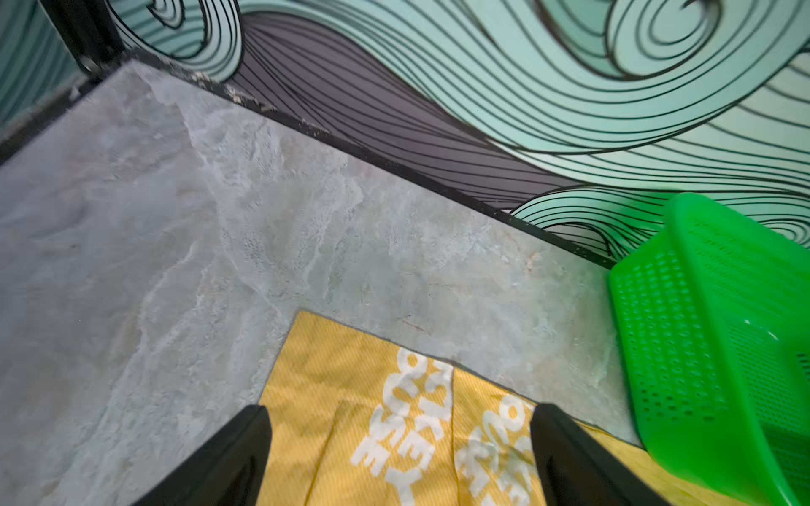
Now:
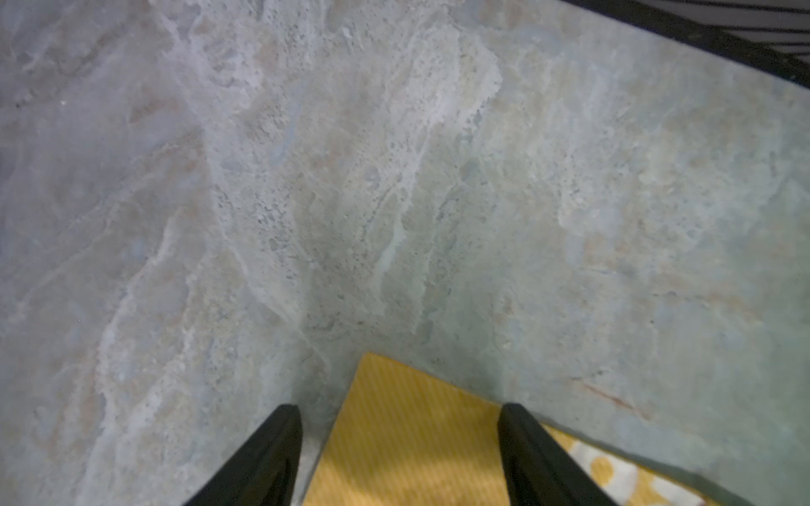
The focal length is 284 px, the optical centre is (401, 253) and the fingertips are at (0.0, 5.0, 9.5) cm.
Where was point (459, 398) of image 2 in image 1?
[346, 329]
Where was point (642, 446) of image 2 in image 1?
[428, 347]
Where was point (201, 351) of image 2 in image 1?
[207, 306]
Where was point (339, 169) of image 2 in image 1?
[288, 225]
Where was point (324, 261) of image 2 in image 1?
[279, 264]
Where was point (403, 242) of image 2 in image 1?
[319, 258]
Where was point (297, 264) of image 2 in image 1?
[265, 265]
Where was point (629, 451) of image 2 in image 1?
[423, 351]
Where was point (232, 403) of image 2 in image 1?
[223, 333]
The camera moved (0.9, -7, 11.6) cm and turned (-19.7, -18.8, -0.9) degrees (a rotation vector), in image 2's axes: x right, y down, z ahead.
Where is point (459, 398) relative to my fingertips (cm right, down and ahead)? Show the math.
Match in image 1: (346, 329)
Lens distortion: small
Without the rotation = (346, 329) rotated by (19.7, 18.8, 0.9) degrees = (441, 228)
Parallax in y = 228 - 398 = -170 px
Pixels from centre = 228 - 253 = -25 px
Depth = (focal length × move down - pixels from centre × move ahead) / parallax = (284 × (-7) - (-25) × 11.6) / (-170) = (-1988 - (-290)) / (-170) = -1698 / (-170) = 10.0 cm
Right of the camera ≈ 2.0 cm
Down from the camera ≈ 4.8 cm
Offset = (right, down, depth) - fingertips = (2.0, 4.8, 10.0) - (0.0, 5.0, 9.5) = (2.0, -0.2, 0.5) cm
Is that point where the fingertips would close? maybe
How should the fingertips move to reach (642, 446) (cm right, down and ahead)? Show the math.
Match in image 1: (428, 347)
Lens distortion: small
Without the rotation = (428, 347) rotated by (19.7, 18.8, 0.9) degrees = (525, 250)
Parallax in y = 250 - 446 = -196 px
Pixels from centre = 250 - 253 = -3 px
Depth = (focal length × move down - pixels from centre × move ahead) / parallax = (284 × (-7) - (-3) × 11.6) / (-196) = (-1988 - (-34.8)) / (-196) = -1953.2 / (-196) = 10.0 cm
Right of the camera ≈ 8.5 cm
Down from the camera ≈ 6.4 cm
Offset = (right, down, depth) - fingertips = (8.5, 6.4, 10.0) - (0.0, 5.0, 9.5) = (8.5, 1.4, 0.5) cm
Is that point where the fingertips would close? no
